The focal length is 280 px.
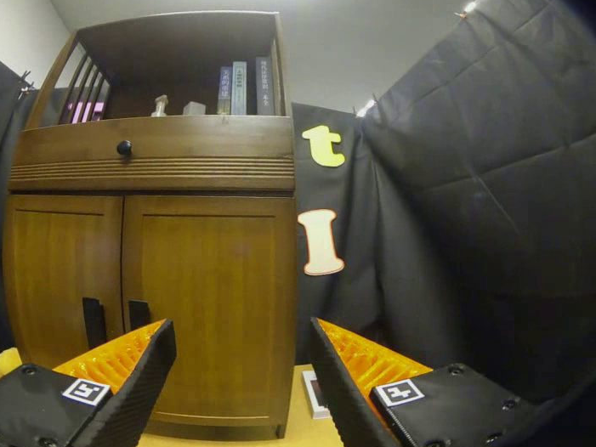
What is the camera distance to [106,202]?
356mm

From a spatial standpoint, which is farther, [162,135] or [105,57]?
[105,57]

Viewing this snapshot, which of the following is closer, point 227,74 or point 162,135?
point 162,135

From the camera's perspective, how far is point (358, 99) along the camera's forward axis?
150.0 centimetres

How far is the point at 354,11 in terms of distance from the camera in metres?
0.98

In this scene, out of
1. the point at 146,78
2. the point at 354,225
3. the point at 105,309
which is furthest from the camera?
the point at 354,225

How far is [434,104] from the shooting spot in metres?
0.84

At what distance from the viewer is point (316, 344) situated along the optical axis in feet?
0.45

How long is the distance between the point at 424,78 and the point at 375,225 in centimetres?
77.1

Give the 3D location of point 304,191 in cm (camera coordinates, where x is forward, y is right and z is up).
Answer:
(126.0, 3.4, 16.7)

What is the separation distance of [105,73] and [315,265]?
1193 mm

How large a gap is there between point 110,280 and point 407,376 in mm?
427

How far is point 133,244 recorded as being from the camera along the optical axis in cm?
36.4

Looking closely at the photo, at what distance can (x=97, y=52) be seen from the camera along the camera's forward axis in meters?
0.49

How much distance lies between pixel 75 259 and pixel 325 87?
1.63 m

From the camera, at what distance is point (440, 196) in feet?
2.77

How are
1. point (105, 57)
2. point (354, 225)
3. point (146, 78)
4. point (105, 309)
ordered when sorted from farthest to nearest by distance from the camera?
point (354, 225) → point (146, 78) → point (105, 57) → point (105, 309)

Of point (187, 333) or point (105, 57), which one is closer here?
point (187, 333)

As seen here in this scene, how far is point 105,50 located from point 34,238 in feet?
2.17

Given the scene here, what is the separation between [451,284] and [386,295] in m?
0.35

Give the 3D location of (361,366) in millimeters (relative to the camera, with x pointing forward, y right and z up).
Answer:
(101, 30, -69)

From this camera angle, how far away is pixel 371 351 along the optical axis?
11.3 centimetres

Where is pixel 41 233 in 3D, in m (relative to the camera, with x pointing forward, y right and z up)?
(0.314, -0.435, -0.029)
